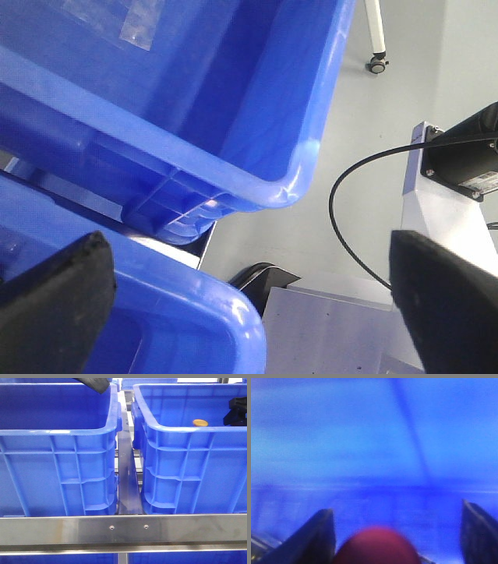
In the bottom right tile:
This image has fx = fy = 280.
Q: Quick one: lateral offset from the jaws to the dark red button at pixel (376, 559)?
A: For the fingers to line up with the dark red button at pixel (376, 559), the hand should shift 0.8 centimetres to the left.
